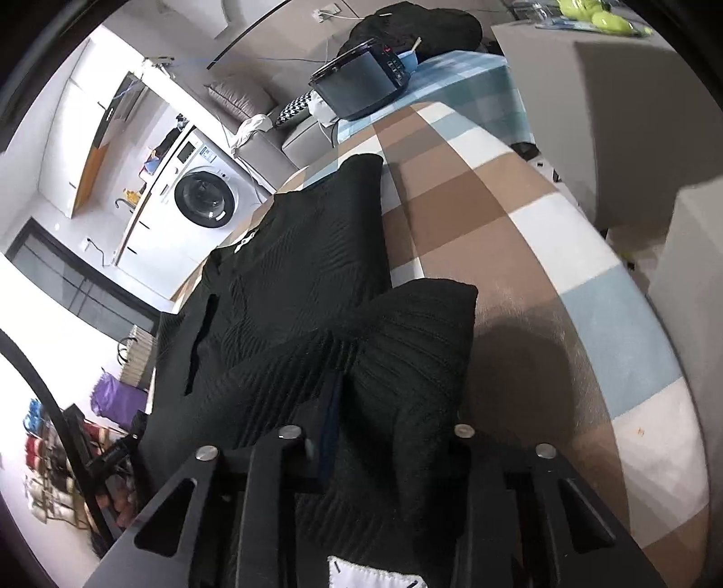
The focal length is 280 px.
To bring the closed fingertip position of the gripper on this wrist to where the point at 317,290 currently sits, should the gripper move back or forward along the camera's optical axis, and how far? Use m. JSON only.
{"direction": "forward", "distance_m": 0.071}

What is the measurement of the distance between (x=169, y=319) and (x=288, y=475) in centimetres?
48.5

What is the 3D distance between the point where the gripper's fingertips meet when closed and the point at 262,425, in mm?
66

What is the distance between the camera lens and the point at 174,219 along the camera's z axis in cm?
184.5

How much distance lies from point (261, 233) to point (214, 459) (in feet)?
1.100

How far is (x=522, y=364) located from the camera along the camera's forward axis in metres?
0.120

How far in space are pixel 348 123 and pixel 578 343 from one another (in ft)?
3.178

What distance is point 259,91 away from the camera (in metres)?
1.610

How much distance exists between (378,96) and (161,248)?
8.130 ft

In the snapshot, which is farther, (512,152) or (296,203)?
(296,203)

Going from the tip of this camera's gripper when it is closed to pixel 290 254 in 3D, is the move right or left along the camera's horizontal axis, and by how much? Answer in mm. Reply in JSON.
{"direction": "left", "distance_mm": 78}

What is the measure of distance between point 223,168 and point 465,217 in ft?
6.608

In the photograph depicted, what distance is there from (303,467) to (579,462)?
113 mm

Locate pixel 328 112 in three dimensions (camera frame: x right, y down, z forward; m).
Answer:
(-0.217, -1.035, 1.160)

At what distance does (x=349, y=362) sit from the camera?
126 mm

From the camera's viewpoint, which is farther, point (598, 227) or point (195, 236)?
point (195, 236)

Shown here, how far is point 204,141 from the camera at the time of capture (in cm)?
137.8

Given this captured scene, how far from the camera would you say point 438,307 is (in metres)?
0.115

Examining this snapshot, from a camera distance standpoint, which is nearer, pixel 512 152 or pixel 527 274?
pixel 527 274

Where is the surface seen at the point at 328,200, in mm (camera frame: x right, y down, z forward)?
(-43, -115, 268)

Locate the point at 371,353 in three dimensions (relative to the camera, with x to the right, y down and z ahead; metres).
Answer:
(0.001, 0.018, 0.122)

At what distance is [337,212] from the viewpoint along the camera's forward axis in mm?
239

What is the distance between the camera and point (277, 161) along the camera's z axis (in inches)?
56.18

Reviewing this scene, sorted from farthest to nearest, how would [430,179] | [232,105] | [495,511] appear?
[232,105]
[430,179]
[495,511]

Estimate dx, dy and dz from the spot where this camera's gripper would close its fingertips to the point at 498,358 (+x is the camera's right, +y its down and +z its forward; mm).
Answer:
(64, -13, 0)

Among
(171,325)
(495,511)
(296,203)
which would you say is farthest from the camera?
(171,325)

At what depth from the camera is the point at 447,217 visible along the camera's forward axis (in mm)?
196
